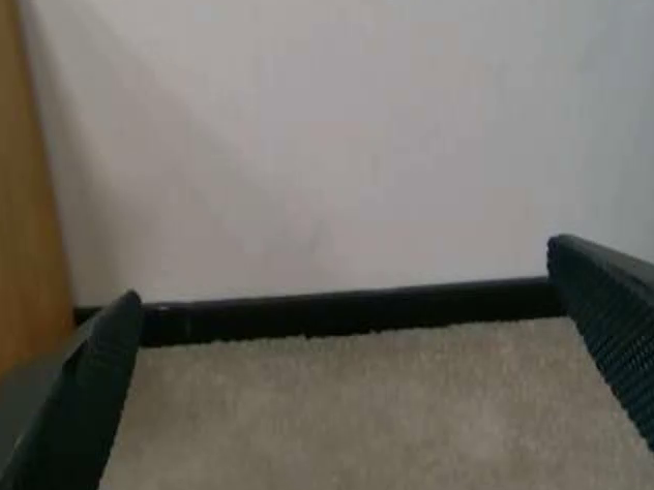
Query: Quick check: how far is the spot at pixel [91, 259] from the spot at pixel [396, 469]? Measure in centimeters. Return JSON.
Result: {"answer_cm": 43.9}
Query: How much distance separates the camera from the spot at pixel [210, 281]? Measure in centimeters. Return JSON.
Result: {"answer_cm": 68.7}
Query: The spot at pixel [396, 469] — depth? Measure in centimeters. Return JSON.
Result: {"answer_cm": 56.9}
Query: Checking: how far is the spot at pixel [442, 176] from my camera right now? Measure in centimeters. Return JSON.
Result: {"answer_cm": 65.1}
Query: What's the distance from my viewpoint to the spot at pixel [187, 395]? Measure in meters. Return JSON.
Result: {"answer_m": 0.647}
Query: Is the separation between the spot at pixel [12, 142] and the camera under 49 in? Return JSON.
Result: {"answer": true}
